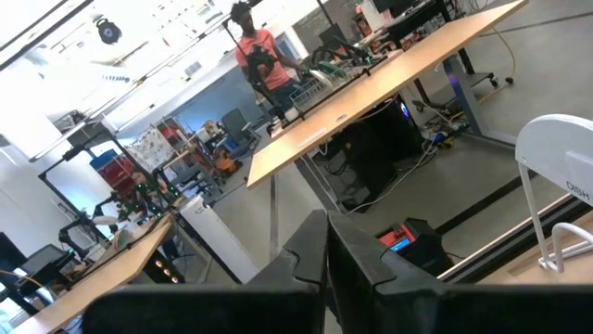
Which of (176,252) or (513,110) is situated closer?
(513,110)

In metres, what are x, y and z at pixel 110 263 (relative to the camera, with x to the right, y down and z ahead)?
(-1.665, 0.830, 2.628)

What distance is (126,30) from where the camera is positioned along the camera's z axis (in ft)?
13.87

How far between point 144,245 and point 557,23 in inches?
175.58

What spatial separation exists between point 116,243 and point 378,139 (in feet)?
8.51

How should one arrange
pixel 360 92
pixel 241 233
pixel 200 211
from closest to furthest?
pixel 200 211 < pixel 360 92 < pixel 241 233

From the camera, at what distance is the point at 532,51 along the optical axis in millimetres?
2843

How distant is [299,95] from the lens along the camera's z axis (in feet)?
8.27

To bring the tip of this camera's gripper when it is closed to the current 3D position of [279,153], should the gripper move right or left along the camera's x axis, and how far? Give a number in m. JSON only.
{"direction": "left", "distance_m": 0.136}

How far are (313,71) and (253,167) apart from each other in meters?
0.94

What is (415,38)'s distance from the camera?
259.5cm

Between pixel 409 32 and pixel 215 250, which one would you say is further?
pixel 409 32

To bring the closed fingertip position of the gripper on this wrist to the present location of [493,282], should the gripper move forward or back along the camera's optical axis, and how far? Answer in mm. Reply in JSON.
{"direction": "forward", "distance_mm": 265}

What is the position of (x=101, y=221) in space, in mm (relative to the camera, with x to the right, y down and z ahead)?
(-2161, 561, 3251)

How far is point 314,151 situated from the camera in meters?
2.24

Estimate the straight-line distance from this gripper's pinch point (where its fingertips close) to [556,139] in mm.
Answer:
177

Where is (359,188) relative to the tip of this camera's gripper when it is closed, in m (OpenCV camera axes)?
(0.452, 0.127, 2.215)

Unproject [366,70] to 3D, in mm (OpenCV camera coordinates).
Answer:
(518, -769, 2310)

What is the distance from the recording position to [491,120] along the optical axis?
229.8 cm

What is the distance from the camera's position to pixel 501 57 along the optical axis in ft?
10.12

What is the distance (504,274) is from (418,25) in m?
2.64

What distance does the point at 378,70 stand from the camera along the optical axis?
222.6 cm

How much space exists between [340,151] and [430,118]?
114.4 centimetres

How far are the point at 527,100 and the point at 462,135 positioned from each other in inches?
20.10

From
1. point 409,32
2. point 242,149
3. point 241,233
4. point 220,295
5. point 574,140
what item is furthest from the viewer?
point 242,149

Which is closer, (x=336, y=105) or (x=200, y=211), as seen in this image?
(x=200, y=211)

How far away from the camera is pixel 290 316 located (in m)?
0.04
